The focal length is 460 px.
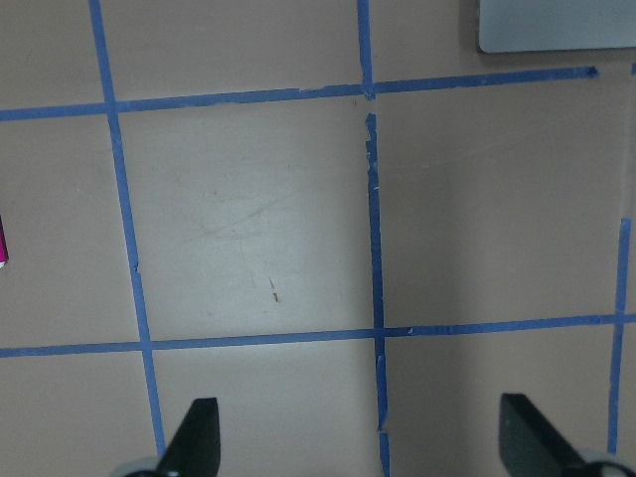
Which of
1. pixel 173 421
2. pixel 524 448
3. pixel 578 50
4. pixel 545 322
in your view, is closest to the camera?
pixel 524 448

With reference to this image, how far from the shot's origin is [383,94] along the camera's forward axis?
0.423m

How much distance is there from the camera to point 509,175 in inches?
17.15

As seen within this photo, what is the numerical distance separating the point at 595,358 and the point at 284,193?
1.179 feet

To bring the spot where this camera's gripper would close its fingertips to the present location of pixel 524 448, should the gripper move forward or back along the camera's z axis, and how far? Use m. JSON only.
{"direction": "back", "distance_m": 0.033}

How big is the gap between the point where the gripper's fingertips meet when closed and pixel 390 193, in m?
0.305

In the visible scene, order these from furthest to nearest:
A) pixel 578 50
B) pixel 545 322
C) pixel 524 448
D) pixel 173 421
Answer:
pixel 173 421, pixel 545 322, pixel 578 50, pixel 524 448

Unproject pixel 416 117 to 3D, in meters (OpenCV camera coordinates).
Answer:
(0.089, -0.114, 0.427)

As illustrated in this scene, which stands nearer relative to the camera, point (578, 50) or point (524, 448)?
point (524, 448)

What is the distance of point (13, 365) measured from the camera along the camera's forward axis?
48.7cm

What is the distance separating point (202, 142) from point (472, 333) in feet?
1.074

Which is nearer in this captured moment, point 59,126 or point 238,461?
point 59,126

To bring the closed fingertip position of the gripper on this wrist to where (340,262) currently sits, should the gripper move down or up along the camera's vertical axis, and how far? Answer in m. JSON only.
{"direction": "up", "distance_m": 0.035}

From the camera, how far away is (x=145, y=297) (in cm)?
46.9

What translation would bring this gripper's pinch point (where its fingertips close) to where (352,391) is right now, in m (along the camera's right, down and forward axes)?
(0.021, 0.101, 0.325)

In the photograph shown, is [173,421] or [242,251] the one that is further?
[173,421]

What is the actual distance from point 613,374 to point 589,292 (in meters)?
0.095

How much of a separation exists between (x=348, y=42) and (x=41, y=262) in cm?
36.9

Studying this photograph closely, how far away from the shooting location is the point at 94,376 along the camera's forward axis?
19.21 inches

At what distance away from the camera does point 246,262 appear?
459mm

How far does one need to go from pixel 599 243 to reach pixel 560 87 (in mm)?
154

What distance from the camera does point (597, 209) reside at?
44.0 cm

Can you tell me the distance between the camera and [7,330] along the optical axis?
479mm

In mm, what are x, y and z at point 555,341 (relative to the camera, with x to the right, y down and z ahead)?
(239, 103, 469)

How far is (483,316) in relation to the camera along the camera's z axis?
46.6 centimetres

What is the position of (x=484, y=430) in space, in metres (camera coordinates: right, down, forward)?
(0.175, 0.203, 0.492)

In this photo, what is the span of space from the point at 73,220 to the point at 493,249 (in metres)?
0.414
